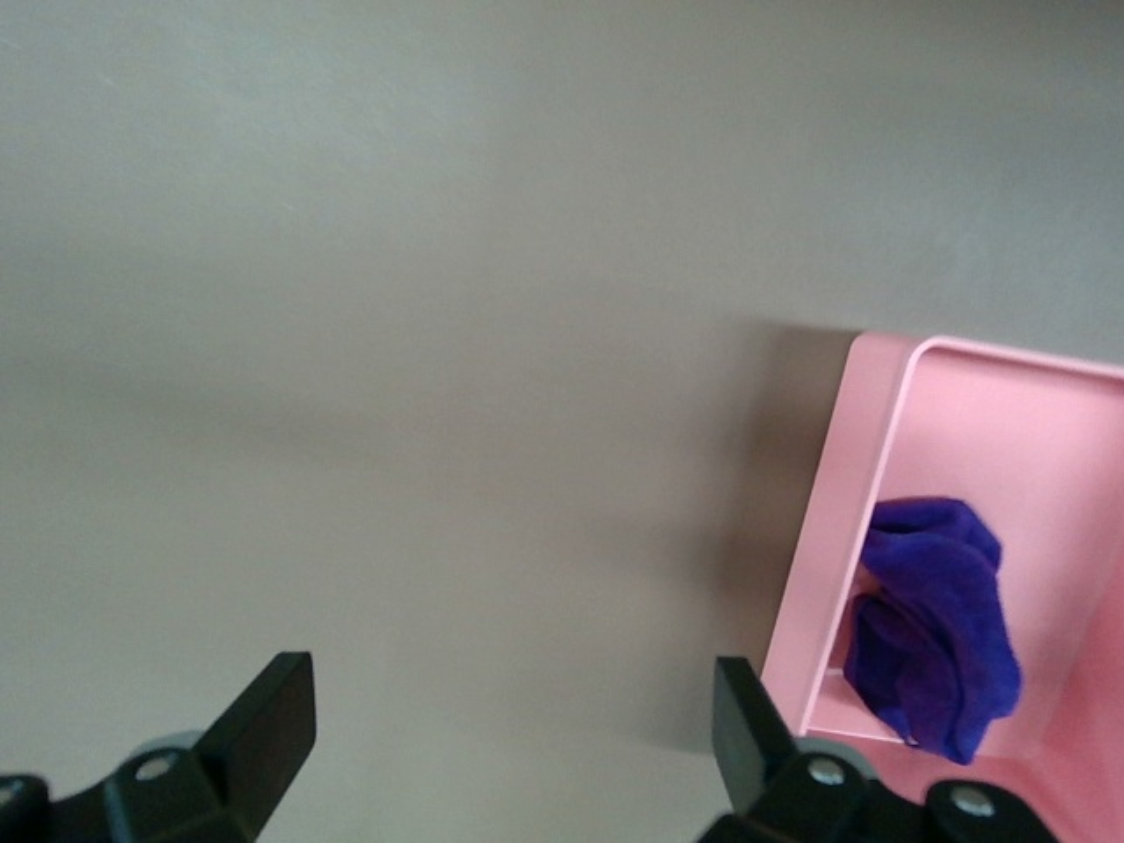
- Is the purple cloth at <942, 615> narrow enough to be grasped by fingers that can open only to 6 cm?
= No.
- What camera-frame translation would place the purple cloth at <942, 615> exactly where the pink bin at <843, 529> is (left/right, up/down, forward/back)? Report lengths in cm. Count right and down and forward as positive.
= (-7.3, -5.8, -2.5)
